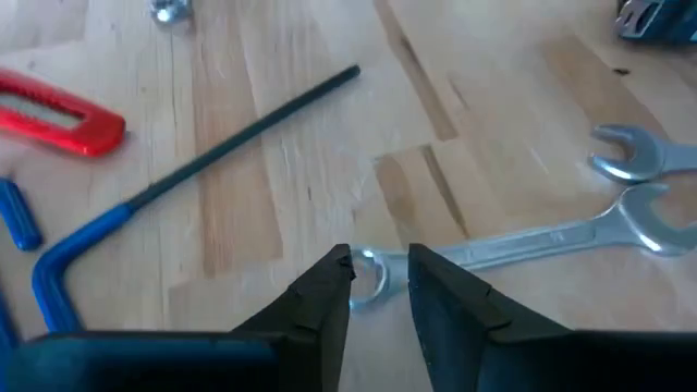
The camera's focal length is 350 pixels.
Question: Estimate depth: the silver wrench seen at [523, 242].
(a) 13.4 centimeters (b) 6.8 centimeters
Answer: a

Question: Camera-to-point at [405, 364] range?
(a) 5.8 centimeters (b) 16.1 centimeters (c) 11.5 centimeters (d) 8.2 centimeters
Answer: c

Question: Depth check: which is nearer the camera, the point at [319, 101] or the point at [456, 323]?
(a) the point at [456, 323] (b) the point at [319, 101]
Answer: a

